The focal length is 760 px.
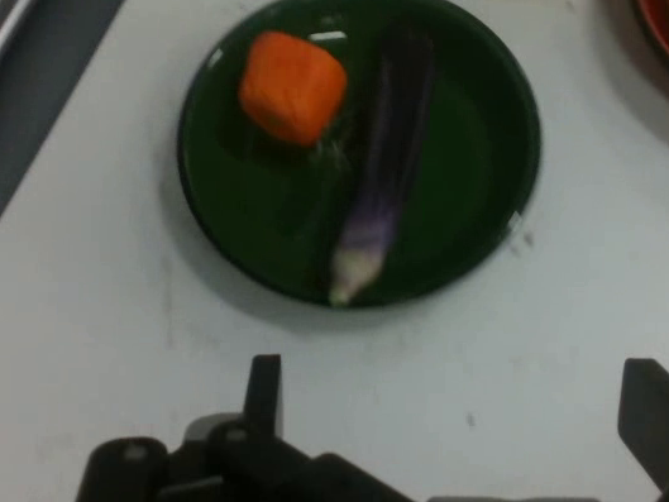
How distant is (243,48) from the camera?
0.49 metres

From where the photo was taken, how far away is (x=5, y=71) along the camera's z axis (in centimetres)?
54.4

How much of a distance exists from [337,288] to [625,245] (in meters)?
0.18

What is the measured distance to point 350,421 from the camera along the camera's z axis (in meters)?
0.43

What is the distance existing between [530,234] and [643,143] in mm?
96

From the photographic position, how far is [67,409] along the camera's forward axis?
0.44m

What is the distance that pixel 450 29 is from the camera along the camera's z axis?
491 mm

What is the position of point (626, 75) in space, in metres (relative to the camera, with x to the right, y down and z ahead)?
(0.190, -0.115, 0.503)

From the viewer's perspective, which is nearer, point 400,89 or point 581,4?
point 400,89

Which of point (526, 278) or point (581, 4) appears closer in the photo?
point (526, 278)

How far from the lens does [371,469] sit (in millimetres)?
427

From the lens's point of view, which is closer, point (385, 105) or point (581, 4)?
point (385, 105)

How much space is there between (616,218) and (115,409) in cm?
31.8

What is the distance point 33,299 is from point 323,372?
182 millimetres

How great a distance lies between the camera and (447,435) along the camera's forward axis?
0.43 meters

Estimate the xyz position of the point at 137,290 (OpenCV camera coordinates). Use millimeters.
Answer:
(-120, 24, 465)

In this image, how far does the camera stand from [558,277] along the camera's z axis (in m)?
0.46

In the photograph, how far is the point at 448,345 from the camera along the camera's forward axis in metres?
0.45

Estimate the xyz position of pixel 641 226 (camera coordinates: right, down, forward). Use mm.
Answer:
(185, -15, 468)

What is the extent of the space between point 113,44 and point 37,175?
0.347 feet

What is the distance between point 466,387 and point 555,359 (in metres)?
0.05
